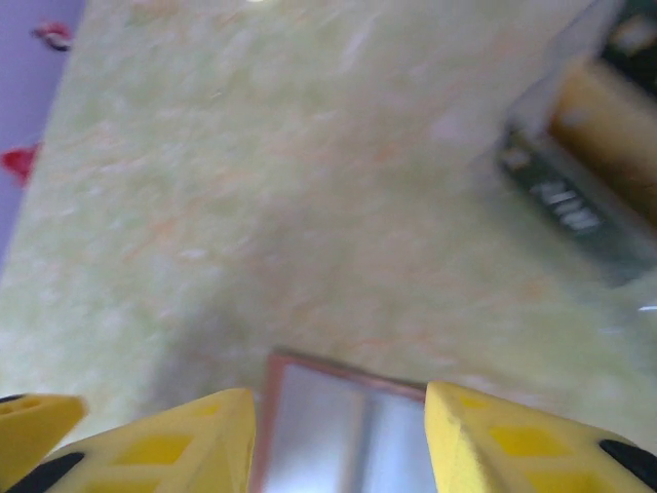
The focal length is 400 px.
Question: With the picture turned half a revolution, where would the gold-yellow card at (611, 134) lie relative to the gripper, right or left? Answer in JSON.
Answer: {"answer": "left"}

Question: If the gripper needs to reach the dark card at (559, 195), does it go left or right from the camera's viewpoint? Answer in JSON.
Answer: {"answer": "right"}

